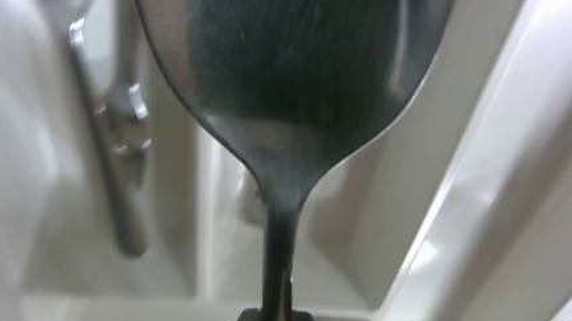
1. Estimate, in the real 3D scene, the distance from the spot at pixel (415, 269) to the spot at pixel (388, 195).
The distance is about 9.2 centimetres.
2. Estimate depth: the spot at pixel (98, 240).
Depth: 24.1 centimetres.
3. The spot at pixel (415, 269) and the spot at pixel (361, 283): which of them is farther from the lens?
Looks like the spot at pixel (415, 269).
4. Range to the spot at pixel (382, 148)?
Around 22.5 centimetres.
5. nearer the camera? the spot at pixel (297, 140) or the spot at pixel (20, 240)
The spot at pixel (297, 140) is the nearer one.
